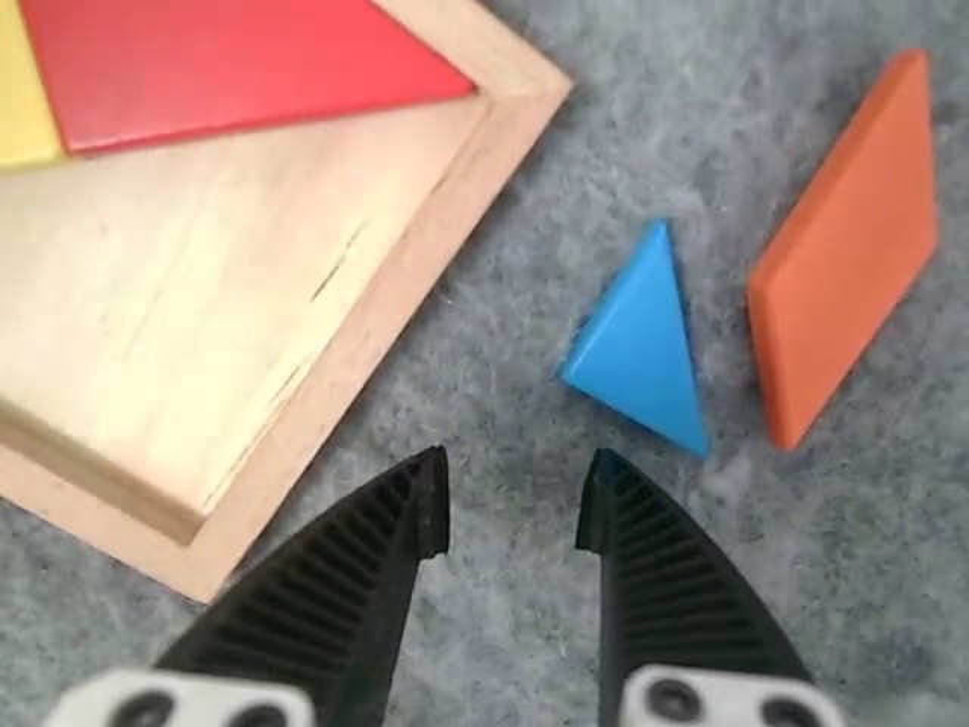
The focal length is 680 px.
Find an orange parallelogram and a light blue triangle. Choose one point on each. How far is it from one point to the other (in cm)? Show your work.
Orange parallelogram: pixel (847, 250), depth ≈ 12.4 cm
Light blue triangle: pixel (644, 346), depth ≈ 12.8 cm
Difference across the image ≈ 4.0 cm
Depth difference = 12.8 − 12.4 = 0.4 cm
Distance = √(difference across the image² + depth difference²) = √(4.0² + 0.4²) = 4.0 cm
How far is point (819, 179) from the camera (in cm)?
12.5
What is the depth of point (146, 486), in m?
0.136
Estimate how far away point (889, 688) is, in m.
0.162
